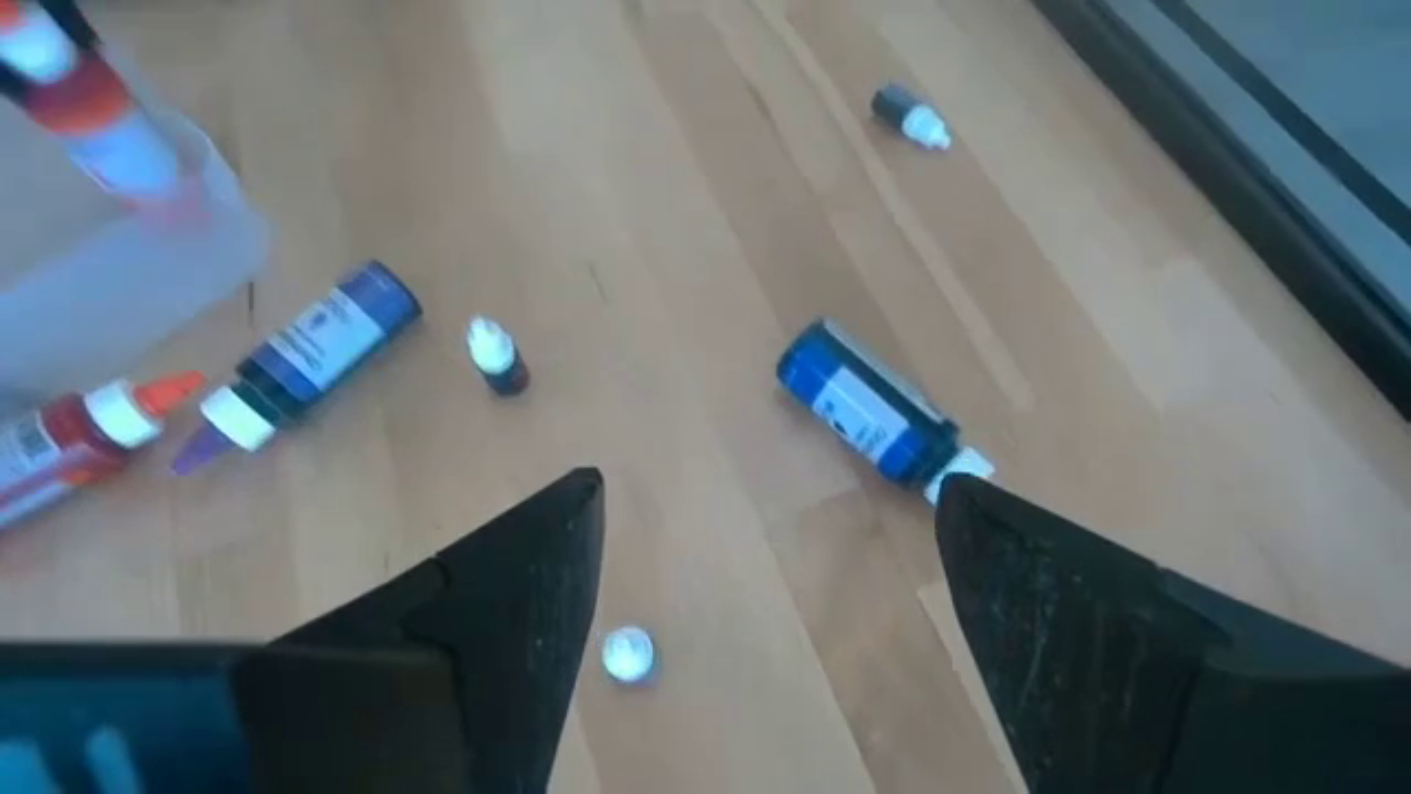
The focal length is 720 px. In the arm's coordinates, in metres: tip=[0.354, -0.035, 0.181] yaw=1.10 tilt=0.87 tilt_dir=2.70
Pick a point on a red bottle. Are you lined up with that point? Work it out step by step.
Red bottle: at (71, 442)
Where the gripper would land if lowered straight down: (746, 687)
Gap right in the picture ≈ -0.273 m
Gap up in the picture ≈ 0.086 m
Picture right, in the arm's axes = (cos(yaw), sin(yaw)) = (cos(1.10), sin(1.10)) = (0.454, 0.891)
Picture up, in the arm's axes = (-sin(yaw), cos(yaw)) = (-0.891, 0.454)
Move = gap right × picture right + gap up × picture up = -0.273 × (0.454, 0.891) + 0.086 × (-0.891, 0.454) = (-0.201, -0.204) m
Target = tip + move = (0.354, -0.035) + (-0.201, -0.204) = (0.153, -0.239) m
Distance to move = √((-0.201)² + (-0.204)²) = 0.286 m
Lined up (within 0.02 m)? 0.286 ≥ 0.02, so no
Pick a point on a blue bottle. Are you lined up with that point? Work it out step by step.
Blue bottle: at (874, 409)
Where the gripper would land if lowered straight down: (746, 687)
Gap right in the picture ≈ 0.053 m
Gap up in the picture ≈ 0.100 m
Picture right, in the arm's axes = (cos(yaw), sin(yaw)) = (cos(1.10), sin(1.10)) = (0.454, 0.891)
Picture up, in the arm's axes = (-sin(yaw), cos(yaw)) = (-0.891, 0.454)
Move = gap right × picture right + gap up × picture up = 0.053 × (0.454, 0.891) + 0.100 × (-0.891, 0.454) = (-0.065, 0.093) m
Target = tip + move = (0.354, -0.035) + (-0.065, 0.093) = (0.289, 0.058) m
Distance to move = √((-0.065)² + 0.093²) = 0.113 m
Lined up (within 0.02 m)? 0.113 ≥ 0.02, so no
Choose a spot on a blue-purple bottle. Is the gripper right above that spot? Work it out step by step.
Blue-purple bottle: at (345, 327)
Where the gripper would land if lowered straight down: (746, 687)
Gap right in the picture ≈ -0.172 m
Gap up in the picture ≈ 0.140 m
Picture right, in the arm's axes = (cos(yaw), sin(yaw)) = (cos(1.10), sin(1.10)) = (0.454, 0.891)
Picture up, in the arm's axes = (-sin(yaw), cos(yaw)) = (-0.891, 0.454)
Move = gap right × picture right + gap up × picture up = -0.172 × (0.454, 0.891) + 0.140 × (-0.891, 0.454) = (-0.203, -0.090) m
Target = tip + move = (0.354, -0.035) + (-0.203, -0.090) = (0.151, -0.125) m
Distance to move = √((-0.203)² + (-0.090)²) = 0.222 m
Lined up (within 0.02 m)? 0.222 ≥ 0.02, so no
